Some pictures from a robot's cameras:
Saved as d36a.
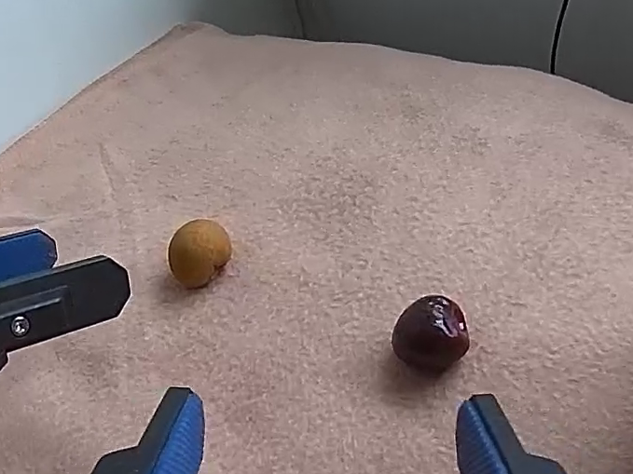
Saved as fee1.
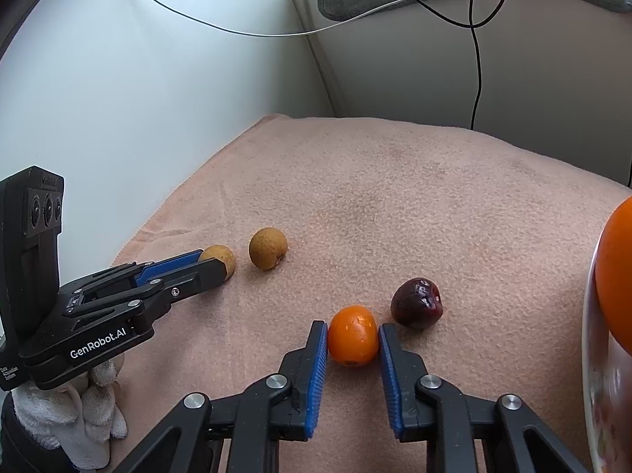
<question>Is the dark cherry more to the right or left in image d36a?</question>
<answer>Right</answer>
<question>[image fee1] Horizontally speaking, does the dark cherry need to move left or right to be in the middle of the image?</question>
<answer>Left</answer>
